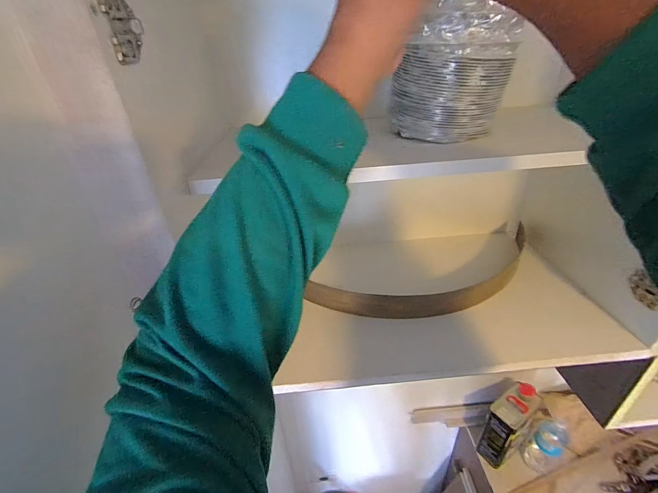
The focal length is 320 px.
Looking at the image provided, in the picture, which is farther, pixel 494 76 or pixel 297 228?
pixel 494 76

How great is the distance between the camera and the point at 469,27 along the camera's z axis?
0.361 metres

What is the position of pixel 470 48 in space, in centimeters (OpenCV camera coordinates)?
(16.4, -23.1, 37.2)

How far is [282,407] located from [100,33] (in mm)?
1189

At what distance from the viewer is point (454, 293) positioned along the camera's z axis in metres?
0.545

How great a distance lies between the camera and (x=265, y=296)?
218mm

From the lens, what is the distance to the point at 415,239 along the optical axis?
0.793 meters

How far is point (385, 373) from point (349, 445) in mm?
1054

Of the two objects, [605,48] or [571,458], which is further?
[571,458]

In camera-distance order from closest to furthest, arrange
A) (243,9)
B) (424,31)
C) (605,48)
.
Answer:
(605,48), (424,31), (243,9)

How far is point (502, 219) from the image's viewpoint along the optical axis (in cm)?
76.8

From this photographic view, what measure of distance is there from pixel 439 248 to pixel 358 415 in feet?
2.893

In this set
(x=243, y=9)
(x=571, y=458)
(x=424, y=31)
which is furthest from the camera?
(x=571, y=458)

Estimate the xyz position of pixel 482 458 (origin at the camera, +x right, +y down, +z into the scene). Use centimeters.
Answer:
(52.3, 72.2, 108.9)

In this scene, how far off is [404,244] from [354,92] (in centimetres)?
61.5

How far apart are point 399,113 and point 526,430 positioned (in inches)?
48.35

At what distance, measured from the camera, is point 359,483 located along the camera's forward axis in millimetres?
1423

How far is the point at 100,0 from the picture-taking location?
233mm

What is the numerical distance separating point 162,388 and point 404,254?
670 millimetres

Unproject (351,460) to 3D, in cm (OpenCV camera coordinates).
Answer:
(9.6, 93.1, 139.0)

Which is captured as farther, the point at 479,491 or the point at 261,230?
the point at 479,491

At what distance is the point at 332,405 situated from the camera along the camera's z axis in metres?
1.334

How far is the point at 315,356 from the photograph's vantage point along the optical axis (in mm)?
544
